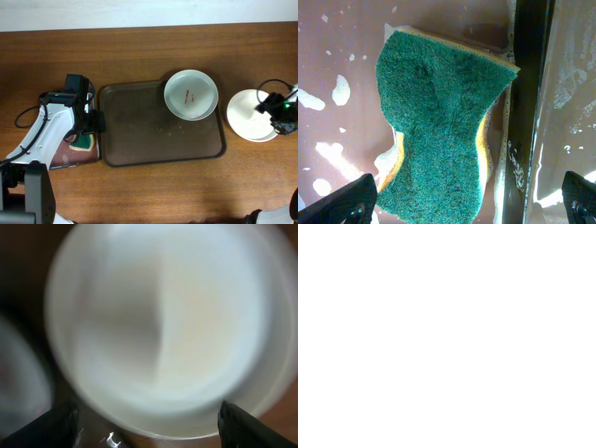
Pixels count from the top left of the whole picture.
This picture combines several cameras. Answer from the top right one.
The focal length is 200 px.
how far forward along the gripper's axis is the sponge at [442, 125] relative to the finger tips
Roughly 2.2 cm ahead of the tips.
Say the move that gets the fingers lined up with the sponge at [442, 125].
Go 1.4 cm left and 1.9 cm up.
